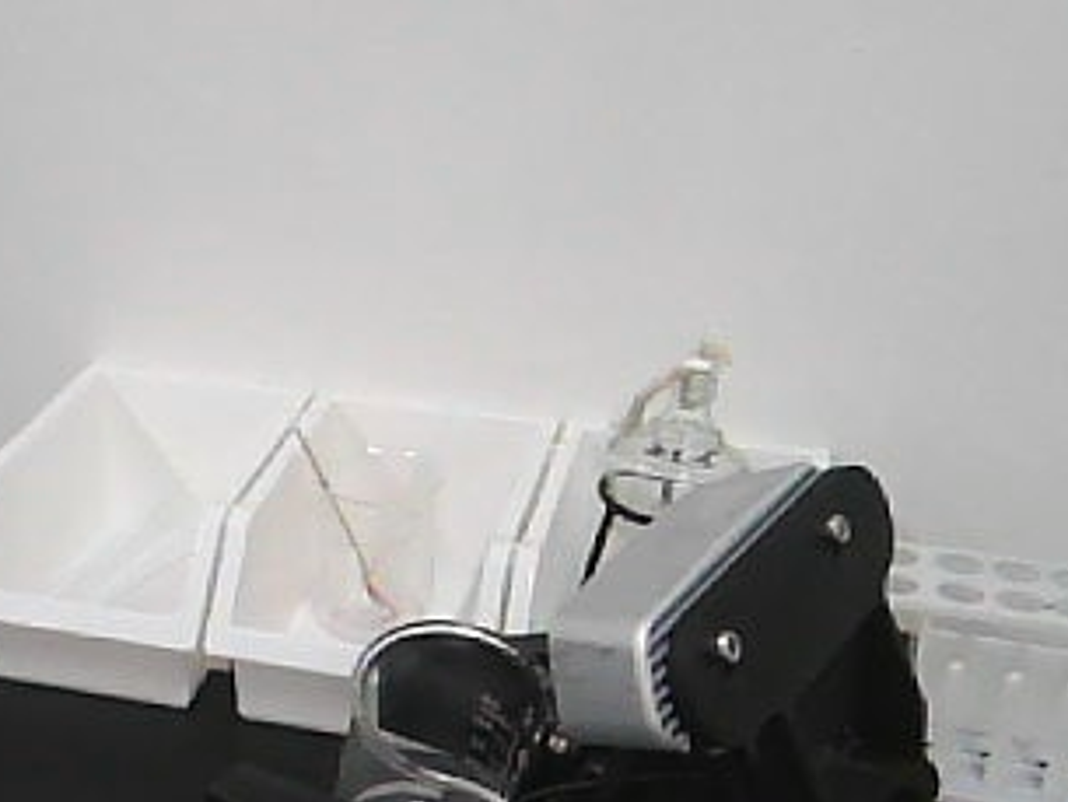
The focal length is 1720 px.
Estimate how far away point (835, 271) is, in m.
0.982
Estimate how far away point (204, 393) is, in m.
1.126
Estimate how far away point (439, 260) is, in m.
1.050
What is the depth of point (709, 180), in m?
0.981
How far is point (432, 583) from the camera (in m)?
1.070
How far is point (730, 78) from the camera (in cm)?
95.9
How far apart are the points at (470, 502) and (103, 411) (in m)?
0.246
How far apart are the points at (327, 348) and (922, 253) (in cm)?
35.9
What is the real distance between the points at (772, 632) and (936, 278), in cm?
74.6
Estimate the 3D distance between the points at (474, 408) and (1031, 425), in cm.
32.2
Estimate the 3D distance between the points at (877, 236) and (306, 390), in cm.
35.6
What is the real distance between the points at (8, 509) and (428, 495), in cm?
25.7
